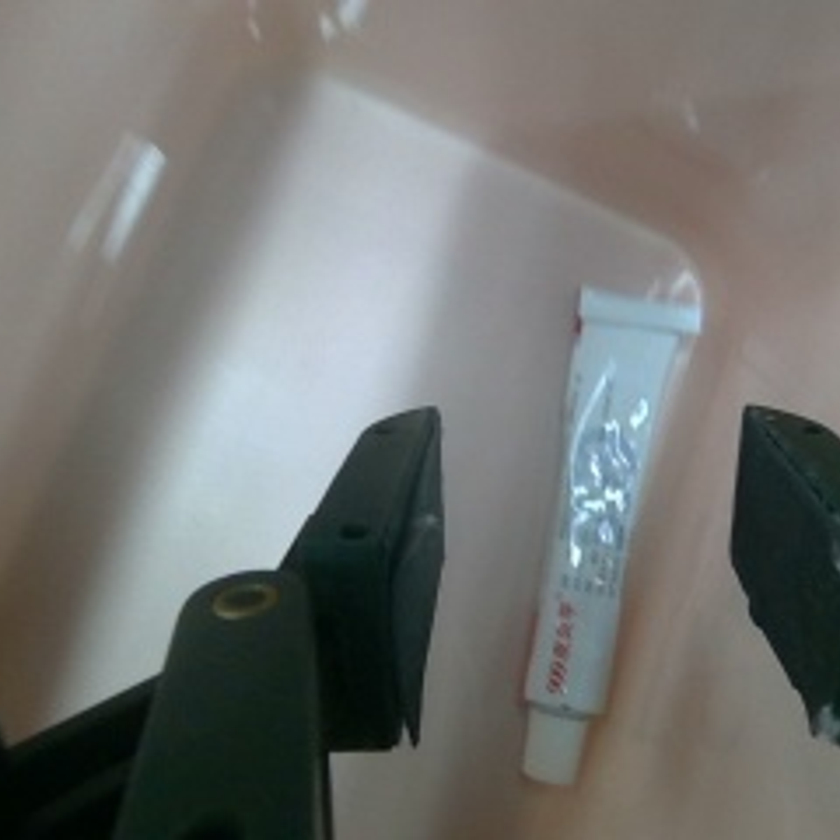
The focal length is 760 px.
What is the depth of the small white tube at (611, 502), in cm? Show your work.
Real size ≈ 13.2 cm
Edge pixels: (573, 779), (641, 297)
Apparent size = sqrt((641 - 573)^2 + (779 - 297)^2) = 487 px
Depth = focal length * real size / apparent size = 760 * 13.2 / 487 = 20.6 cm
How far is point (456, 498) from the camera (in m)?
0.206
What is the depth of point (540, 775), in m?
0.195
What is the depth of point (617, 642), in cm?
20.6
